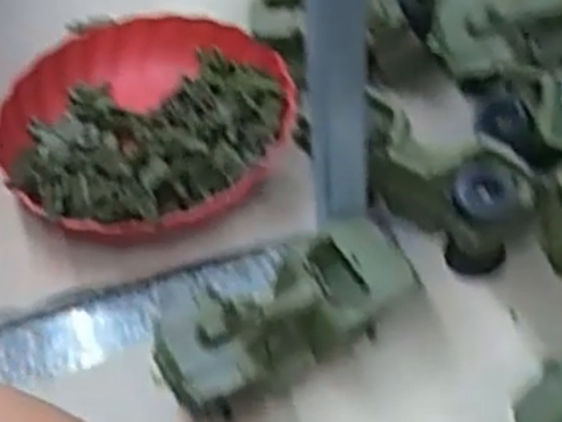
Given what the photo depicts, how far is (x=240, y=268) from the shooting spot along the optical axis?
723 mm

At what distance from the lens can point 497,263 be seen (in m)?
0.712

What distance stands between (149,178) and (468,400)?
28.7 cm

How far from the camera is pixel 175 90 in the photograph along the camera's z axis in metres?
0.822

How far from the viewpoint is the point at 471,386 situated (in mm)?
628

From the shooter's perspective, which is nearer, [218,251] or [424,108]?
[218,251]

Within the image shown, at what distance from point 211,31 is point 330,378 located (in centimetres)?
35.1

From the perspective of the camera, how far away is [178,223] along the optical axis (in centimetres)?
70.5

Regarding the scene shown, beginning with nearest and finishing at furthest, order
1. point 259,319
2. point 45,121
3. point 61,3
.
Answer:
1. point 259,319
2. point 45,121
3. point 61,3

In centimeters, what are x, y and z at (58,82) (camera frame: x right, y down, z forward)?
(-19.9, -11.5, 83.8)

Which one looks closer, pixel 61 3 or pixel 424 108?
pixel 424 108

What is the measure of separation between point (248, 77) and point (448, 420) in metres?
0.329

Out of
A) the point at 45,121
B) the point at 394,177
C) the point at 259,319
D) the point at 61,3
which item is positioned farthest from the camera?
the point at 61,3

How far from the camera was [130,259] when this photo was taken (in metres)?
0.725

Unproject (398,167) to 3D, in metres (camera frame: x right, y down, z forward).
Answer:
(0.087, -0.032, 0.701)

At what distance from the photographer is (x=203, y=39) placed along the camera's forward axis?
84.6cm

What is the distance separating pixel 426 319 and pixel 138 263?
22.2 centimetres

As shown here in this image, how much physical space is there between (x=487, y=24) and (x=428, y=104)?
0.404ft

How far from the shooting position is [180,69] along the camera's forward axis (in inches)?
33.23

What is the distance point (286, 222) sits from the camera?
2.436 ft

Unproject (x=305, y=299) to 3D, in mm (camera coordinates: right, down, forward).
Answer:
(16, 57, 621)

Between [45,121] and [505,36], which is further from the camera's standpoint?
[45,121]

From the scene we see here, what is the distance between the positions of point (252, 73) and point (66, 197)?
194 mm
